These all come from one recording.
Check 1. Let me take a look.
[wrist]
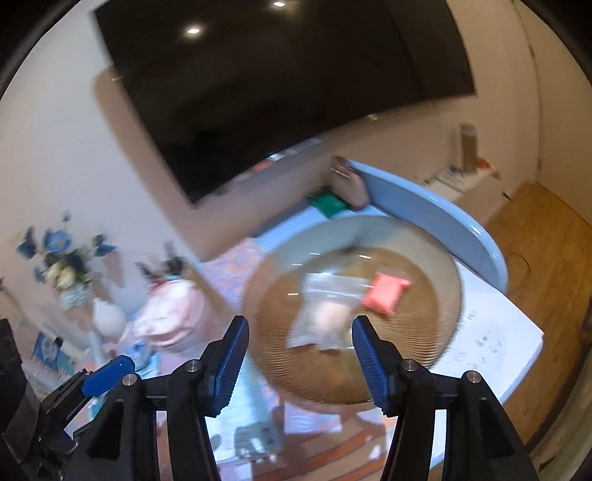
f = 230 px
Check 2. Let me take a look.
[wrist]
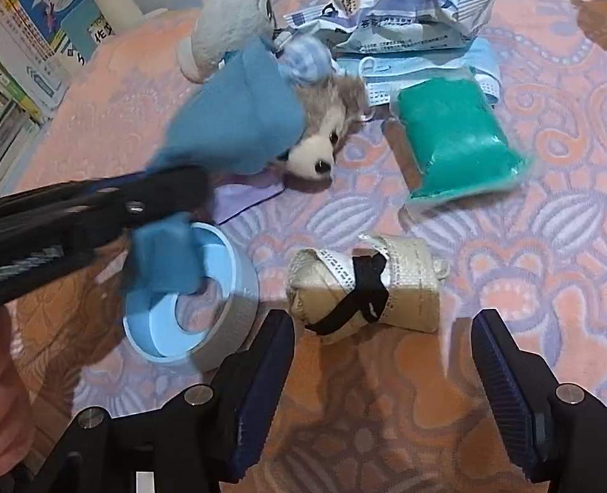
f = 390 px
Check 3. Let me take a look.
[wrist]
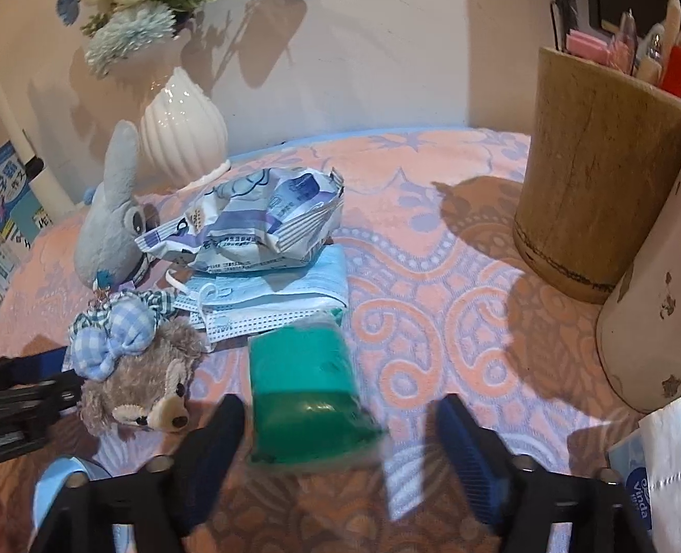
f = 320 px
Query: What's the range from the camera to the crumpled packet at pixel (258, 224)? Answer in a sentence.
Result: I'd say 0.145 m.
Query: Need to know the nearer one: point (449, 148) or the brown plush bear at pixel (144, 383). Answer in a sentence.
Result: That would be the brown plush bear at pixel (144, 383).
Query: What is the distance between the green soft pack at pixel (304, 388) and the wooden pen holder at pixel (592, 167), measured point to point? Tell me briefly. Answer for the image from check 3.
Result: Looks like 0.146 m.
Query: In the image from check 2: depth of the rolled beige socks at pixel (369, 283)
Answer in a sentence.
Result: The camera is 0.126 m from the rolled beige socks at pixel (369, 283).
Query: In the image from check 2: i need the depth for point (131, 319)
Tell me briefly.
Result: Close to 0.170 m.
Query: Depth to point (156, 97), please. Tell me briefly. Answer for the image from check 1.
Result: 0.248 m, roughly.
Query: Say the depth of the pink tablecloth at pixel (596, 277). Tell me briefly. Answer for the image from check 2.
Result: Estimated at 0.114 m.
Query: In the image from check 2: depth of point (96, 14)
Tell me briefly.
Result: Depth: 0.466 m.
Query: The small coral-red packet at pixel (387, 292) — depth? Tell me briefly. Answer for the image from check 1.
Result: Around 0.286 m.
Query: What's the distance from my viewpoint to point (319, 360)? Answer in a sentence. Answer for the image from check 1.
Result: It's roughly 0.252 m from the lens.
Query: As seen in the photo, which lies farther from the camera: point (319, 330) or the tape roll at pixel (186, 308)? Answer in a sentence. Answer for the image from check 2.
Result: That would be the tape roll at pixel (186, 308).
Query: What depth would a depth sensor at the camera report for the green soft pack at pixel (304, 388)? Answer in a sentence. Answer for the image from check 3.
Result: It's roughly 0.101 m from the lens.
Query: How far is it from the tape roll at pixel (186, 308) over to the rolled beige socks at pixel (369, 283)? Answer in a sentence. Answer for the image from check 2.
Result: It comes to 0.097 m.
